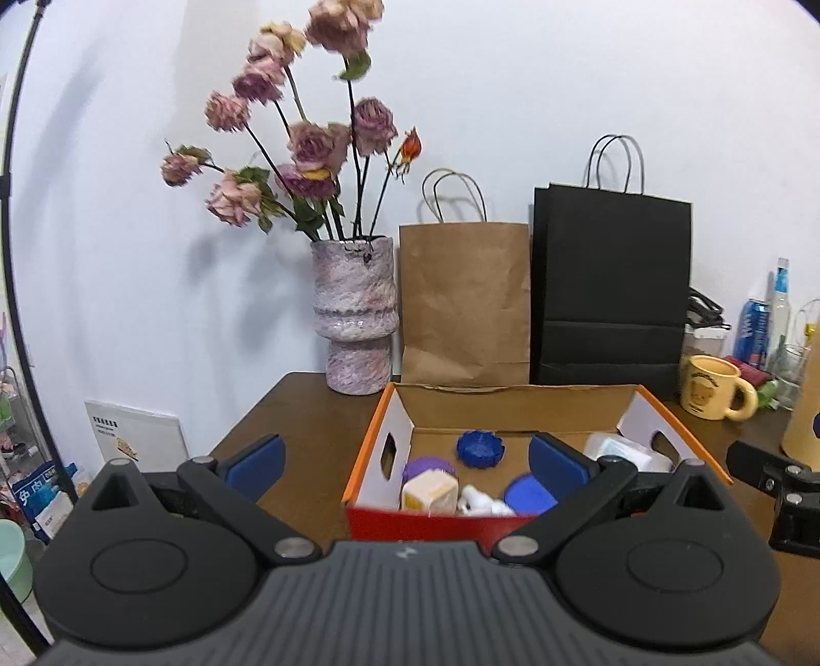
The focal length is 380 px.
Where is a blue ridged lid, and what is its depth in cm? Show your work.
Pixel: (480, 448)
Endpoints: (455, 450), (505, 450)
Span in pixels = 505 - 455 = 50 px
True span: about 5.7 cm
Depth = focal length * true span / span in pixels = 380 * 5.7 / 50 = 43.3 cm
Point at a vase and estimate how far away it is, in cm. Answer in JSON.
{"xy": [355, 317], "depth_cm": 55.3}
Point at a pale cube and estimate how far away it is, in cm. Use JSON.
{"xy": [430, 494], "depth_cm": 31.2}
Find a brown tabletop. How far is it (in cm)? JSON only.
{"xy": [308, 425], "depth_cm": 51.2}
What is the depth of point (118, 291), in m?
0.731
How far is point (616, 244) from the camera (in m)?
0.494
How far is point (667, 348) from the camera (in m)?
0.517
